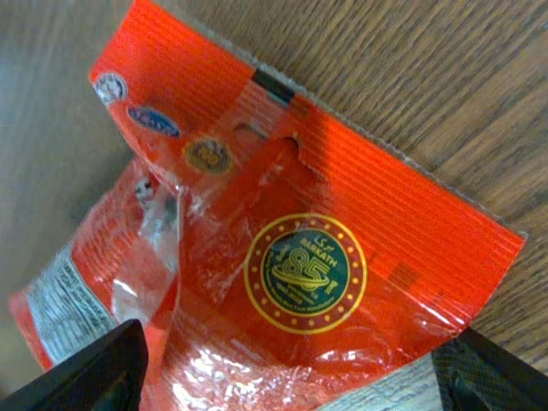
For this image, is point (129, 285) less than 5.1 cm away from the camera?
No.
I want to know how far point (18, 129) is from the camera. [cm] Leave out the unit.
19.6
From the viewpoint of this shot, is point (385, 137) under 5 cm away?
No.
